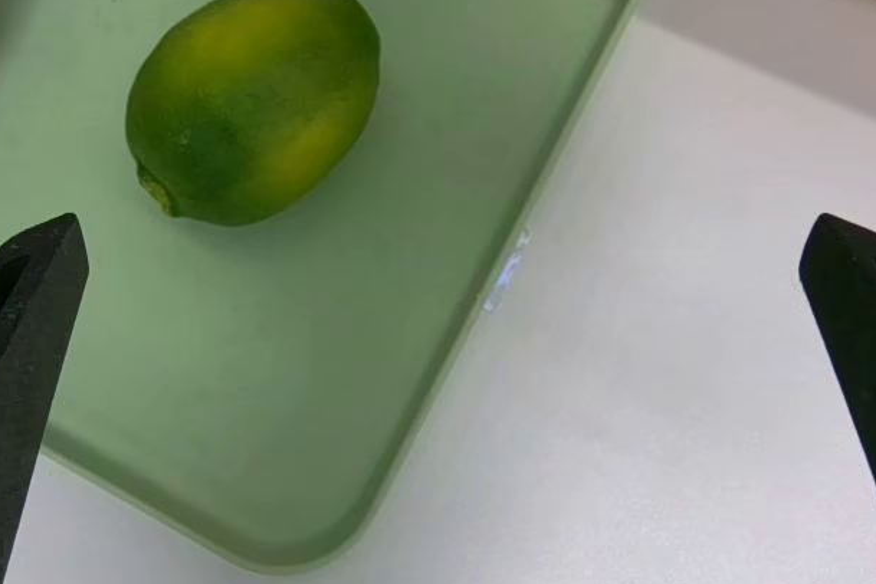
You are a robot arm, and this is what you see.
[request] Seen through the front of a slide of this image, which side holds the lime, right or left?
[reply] Left.
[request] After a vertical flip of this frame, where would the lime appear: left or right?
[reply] Left.
